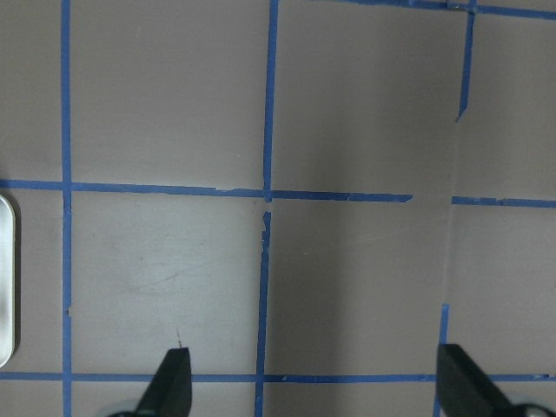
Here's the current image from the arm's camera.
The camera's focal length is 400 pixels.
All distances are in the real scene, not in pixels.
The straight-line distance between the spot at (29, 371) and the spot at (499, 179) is 643 mm.
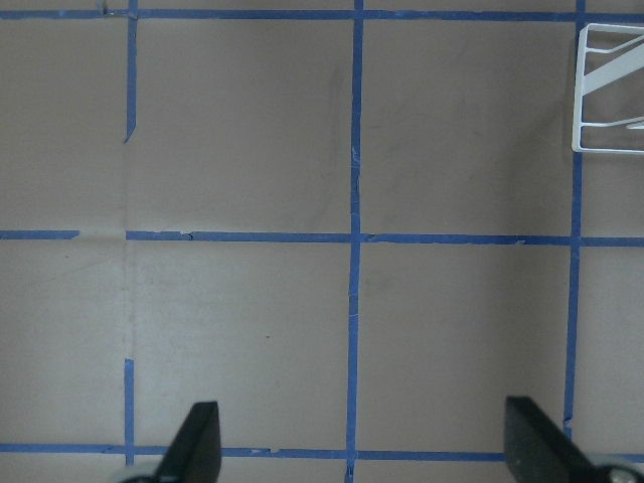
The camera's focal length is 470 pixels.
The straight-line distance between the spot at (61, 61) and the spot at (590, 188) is 585 mm.
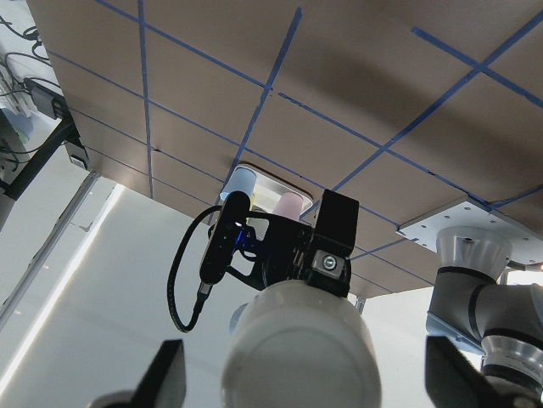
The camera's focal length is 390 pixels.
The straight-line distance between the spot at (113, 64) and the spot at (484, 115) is 699 mm.
